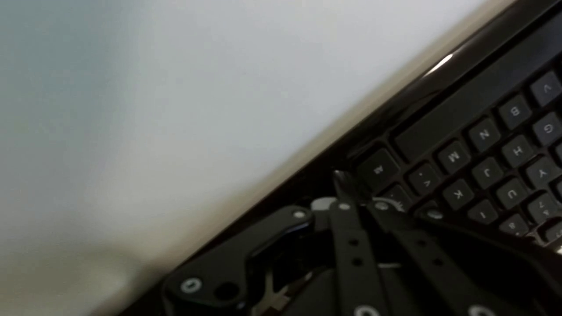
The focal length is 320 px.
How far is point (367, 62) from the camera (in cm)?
16.7
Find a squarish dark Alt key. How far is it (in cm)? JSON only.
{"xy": [378, 169], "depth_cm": 17.0}
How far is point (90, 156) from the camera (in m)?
0.16
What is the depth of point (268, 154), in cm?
17.5
